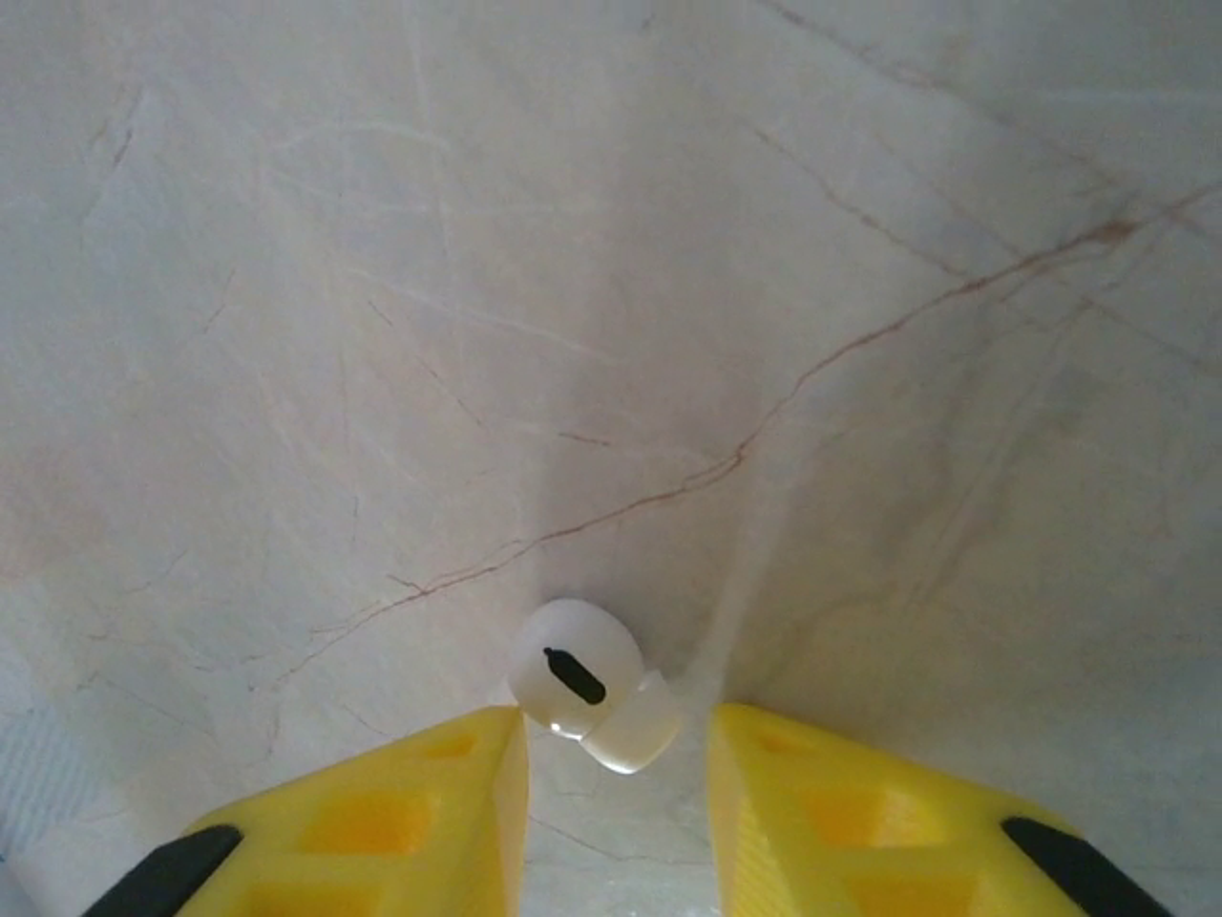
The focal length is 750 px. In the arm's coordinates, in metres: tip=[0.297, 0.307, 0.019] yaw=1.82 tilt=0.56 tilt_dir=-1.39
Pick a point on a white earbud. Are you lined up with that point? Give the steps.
White earbud: pixel (579, 679)
Going straight down, the gripper lands at: (624, 731)
Error right in the image ≈ -0.004 m
Error up in the image ≈ 0.008 m
Image right, in the arm's axes = (cos(yaw), sin(yaw)) = (cos(1.82), sin(1.82)) = (-0.247, 0.969)
Image up, in the arm's axes = (-sin(yaw), cos(yaw)) = (-0.969, -0.247)
Move = error right · image right + error up · image up = -0.004 · (-0.247, 0.969) + 0.008 · (-0.969, -0.247) = (-0.007, -0.006) m
Target = tip + move = (0.297, 0.307) + (-0.007, -0.006) = (0.290, 0.301) m
Distance to move = √((-0.007)² + (-0.006)²) = 0.009 m
Lined up (within 0.02 m)? 0.009 < 0.02, so yes
